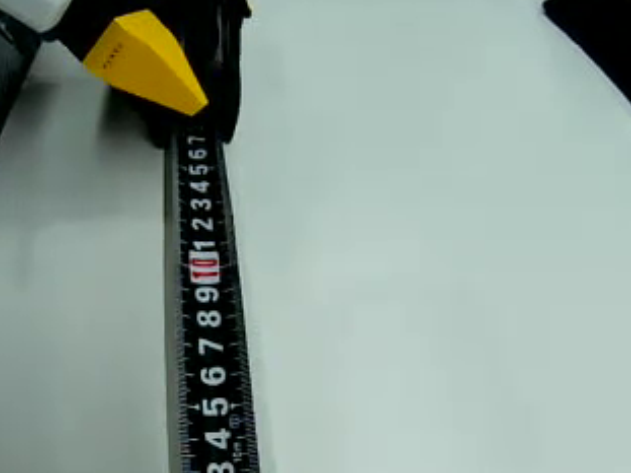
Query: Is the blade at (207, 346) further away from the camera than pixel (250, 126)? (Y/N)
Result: N
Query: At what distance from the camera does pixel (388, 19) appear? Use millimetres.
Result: 310 millimetres
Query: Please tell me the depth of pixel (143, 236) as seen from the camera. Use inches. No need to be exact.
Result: 6 inches
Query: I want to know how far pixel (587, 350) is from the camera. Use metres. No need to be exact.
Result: 0.17 metres
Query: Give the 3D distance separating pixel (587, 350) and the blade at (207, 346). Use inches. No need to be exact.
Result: 7 inches
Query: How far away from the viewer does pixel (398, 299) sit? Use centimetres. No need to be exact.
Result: 16 centimetres
